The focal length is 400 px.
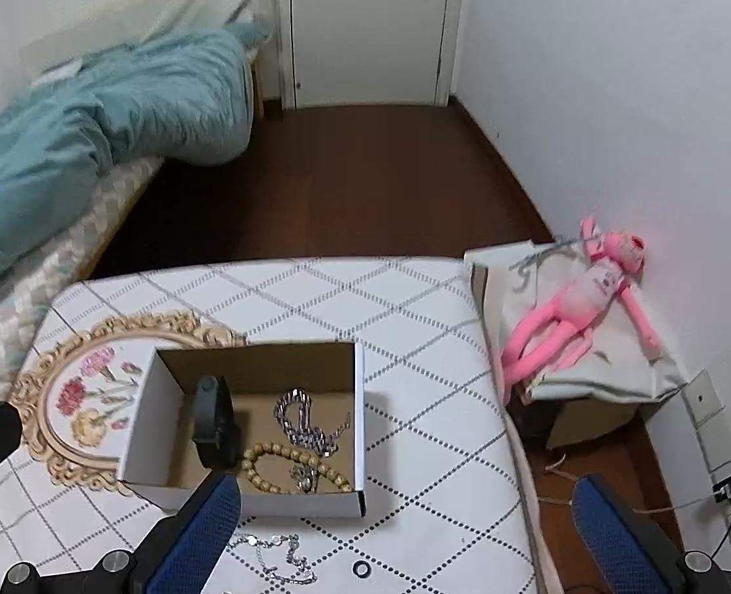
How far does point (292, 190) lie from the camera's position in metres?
1.421

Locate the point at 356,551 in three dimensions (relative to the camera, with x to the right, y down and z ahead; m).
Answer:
(-0.011, 0.184, 0.252)

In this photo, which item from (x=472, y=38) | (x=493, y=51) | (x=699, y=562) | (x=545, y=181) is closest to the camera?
(x=699, y=562)

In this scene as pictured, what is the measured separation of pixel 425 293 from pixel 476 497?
0.736 ft

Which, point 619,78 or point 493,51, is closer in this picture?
point 619,78

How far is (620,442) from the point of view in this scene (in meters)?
0.713

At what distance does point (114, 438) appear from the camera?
1.034 feet

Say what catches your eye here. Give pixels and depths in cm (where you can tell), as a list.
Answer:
- wooden bead bracelet [285,468]
- silver chain [305,423]
- open cardboard box [141,433]: 26.2 cm
- pink plush toy [579,302]: 70.4 cm
- black smart band [213,423]
- thin silver necklace [275,553]

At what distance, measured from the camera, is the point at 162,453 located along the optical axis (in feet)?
0.938

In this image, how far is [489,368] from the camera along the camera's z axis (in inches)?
14.70

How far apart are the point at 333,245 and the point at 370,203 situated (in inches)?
9.75

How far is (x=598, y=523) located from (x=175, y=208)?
1579mm

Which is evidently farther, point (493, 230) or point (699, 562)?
point (493, 230)

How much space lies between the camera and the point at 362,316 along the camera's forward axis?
0.412 metres

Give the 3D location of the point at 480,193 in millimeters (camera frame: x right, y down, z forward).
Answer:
(409, -390, 1411)

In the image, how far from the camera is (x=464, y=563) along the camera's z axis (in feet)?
0.789

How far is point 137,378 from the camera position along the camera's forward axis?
362 mm

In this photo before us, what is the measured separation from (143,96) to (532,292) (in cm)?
93.0
